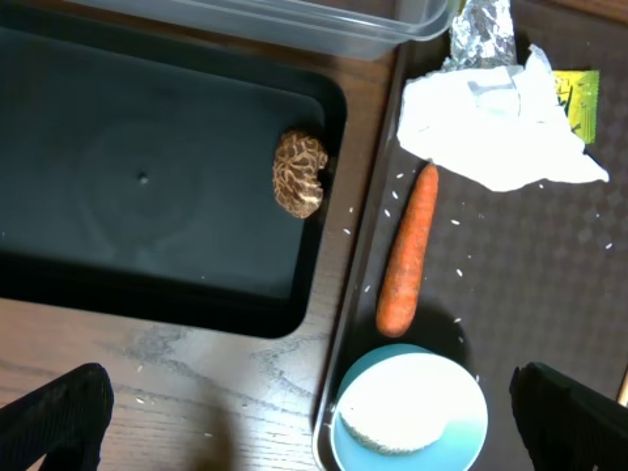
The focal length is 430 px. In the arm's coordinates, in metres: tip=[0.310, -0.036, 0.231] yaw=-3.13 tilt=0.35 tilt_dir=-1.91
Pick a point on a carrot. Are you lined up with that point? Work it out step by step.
Carrot: pixel (403, 279)
Spot straight below the gripper: (275, 240)
Gap right in the image ≈ 0.095 m
Gap up in the image ≈ -0.027 m
Image right, in the arm's axes = (cos(yaw), sin(yaw)) = (cos(-3.13), sin(-3.13)) = (-1.000, -0.012)
Image up, in the arm's axes = (-sin(yaw), cos(yaw)) = (0.012, -1.000)
Move = gap right × image right + gap up × image up = 0.095 × (-1.000, -0.012) + (-0.027) × (0.012, -1.000) = (-0.095, 0.026) m
Goal = tip + move = (0.310, -0.036) + (-0.095, 0.026) = (0.215, -0.010) m
Length of the move = √((-0.095)² + 0.026²) = 0.098 m
Lined up (within 0.02 m)? 0.098 ≥ 0.02, so no
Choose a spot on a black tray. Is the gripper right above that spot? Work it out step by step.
Black tray: pixel (92, 128)
Spot straight below the gripper: (275, 240)
Gap right in the image ≈ -0.131 m
Gap up in the image ≈ 0.083 m
Image right, in the arm's axes = (cos(yaw), sin(yaw)) = (cos(-3.13), sin(-3.13)) = (-1.000, -0.012)
Image up, in the arm's axes = (-sin(yaw), cos(yaw)) = (0.012, -1.000)
Move = gap right × image right + gap up × image up = -0.131 × (-1.000, -0.012) + 0.083 × (0.012, -1.000) = (0.132, -0.081) m
Goal = tip + move = (0.310, -0.036) + (0.132, -0.081) = (0.442, -0.117) m
Length of the move = √(0.132² + (-0.081)²) = 0.155 m
Lined up (within 0.02 m)? 0.155 ≥ 0.02, so no
